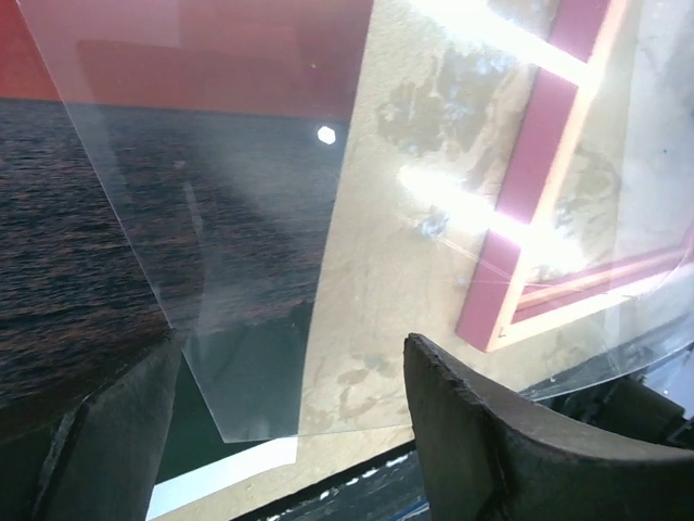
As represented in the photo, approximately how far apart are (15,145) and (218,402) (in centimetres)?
10.9

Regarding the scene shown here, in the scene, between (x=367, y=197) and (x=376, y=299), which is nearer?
(x=367, y=197)

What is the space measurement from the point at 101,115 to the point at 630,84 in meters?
0.27

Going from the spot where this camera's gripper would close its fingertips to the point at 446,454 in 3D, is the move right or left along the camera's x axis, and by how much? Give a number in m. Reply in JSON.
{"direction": "right", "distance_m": 0.040}

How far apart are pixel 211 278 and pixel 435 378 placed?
76 mm

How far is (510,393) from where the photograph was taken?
98mm

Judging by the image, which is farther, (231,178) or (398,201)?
(398,201)

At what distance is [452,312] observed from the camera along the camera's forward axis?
0.25 metres

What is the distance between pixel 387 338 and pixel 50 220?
0.15m

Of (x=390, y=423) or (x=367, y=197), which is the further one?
(x=390, y=423)

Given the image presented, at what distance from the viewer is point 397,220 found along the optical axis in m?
0.19

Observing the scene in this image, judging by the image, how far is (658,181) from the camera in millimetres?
342

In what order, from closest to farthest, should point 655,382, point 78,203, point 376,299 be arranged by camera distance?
point 78,203 → point 376,299 → point 655,382

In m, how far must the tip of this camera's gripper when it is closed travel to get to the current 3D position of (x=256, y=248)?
0.03

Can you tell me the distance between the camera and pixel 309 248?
0.17 m

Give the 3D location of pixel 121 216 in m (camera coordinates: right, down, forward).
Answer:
(-0.060, -0.012, 0.121)

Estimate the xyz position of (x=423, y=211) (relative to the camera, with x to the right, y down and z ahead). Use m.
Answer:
(0.032, -0.021, 0.200)

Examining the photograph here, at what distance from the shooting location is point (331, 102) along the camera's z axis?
0.483 feet

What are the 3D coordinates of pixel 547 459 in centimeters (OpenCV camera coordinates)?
(2.6, 2.6, 6.1)

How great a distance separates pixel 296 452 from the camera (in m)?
0.22

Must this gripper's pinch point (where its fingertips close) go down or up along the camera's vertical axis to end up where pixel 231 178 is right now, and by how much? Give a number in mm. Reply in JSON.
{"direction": "up", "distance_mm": 50}

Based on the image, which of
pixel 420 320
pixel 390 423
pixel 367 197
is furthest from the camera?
pixel 390 423

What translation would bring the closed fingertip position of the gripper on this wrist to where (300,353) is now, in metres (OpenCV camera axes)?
(-0.001, 0.012, 0.042)

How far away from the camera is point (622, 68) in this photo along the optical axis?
0.25m

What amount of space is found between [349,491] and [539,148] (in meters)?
0.21

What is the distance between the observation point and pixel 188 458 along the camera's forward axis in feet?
0.56

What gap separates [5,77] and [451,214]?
0.17 meters
